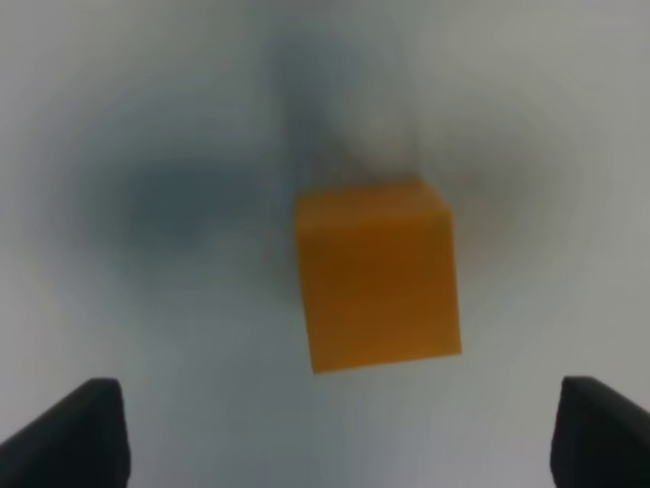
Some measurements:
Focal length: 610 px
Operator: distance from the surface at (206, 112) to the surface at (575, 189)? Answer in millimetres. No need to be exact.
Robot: 120
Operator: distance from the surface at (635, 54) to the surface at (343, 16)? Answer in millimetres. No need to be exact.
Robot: 89
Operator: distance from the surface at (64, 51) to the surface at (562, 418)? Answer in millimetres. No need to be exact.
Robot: 162
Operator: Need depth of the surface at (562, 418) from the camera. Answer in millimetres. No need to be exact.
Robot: 118
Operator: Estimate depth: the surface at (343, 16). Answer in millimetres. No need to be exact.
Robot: 181
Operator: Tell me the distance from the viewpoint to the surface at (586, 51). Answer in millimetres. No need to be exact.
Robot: 188
